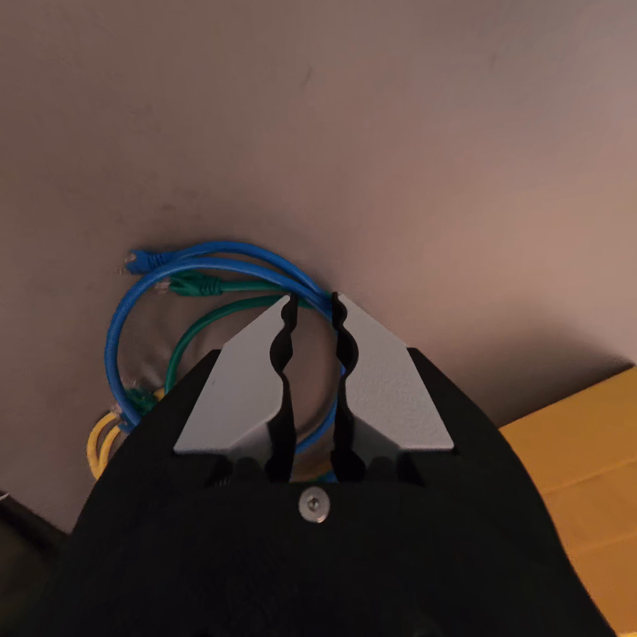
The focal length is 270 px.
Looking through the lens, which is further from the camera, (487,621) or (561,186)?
(561,186)

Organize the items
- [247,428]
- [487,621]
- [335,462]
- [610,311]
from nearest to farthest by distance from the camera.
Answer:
[487,621] < [247,428] < [610,311] < [335,462]

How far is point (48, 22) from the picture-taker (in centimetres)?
12.7

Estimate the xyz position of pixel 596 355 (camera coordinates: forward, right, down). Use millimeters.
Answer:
(162, 168, 23)

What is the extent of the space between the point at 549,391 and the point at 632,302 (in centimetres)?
6.6

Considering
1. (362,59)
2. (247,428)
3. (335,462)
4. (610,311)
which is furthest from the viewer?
(335,462)

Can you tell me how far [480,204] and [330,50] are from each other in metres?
0.102

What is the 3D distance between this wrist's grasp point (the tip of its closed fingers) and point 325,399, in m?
0.080

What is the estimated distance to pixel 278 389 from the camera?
0.080m

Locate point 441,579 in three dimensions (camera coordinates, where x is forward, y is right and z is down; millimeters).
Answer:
(42, 19, 41)

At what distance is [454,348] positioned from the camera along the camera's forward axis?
0.169 meters

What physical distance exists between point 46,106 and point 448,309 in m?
0.245

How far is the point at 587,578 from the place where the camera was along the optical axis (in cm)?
10.6

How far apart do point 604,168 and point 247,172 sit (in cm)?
17.6

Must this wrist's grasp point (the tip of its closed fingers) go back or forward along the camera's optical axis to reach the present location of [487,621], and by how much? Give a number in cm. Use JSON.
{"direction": "back", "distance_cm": 11.6}

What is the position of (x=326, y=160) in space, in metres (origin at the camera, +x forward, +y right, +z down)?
(0.138, 0.004, -0.082)

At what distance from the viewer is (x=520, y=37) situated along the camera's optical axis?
0.115m

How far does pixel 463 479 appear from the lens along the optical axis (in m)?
0.058

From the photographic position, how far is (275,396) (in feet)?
0.255

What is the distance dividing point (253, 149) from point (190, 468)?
5.72 inches

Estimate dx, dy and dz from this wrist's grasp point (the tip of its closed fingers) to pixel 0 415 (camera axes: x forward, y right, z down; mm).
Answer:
(72, -267, 94)

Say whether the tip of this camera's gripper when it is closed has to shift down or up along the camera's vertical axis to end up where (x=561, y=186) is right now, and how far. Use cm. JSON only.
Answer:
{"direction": "up", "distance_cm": 5.4}

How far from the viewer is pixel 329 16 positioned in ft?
0.386

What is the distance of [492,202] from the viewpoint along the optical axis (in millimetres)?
138

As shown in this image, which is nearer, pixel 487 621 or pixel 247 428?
pixel 487 621

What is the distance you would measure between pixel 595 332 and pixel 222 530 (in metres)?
0.213

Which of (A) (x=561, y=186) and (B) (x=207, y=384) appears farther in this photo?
(A) (x=561, y=186)
